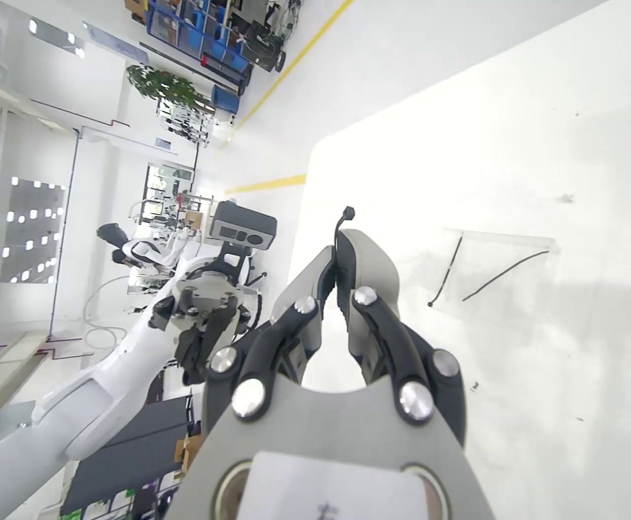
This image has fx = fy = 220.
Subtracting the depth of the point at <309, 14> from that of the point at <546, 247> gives -7.4 feet.
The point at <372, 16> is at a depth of 5.3 feet.
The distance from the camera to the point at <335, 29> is 6.6 feet.
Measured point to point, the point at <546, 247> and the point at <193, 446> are 17.2 feet apart.
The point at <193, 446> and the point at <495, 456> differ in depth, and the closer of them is the point at <495, 456>.
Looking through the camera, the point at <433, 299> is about 0.9 feet away.
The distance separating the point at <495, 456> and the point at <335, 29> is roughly 9.2 feet.
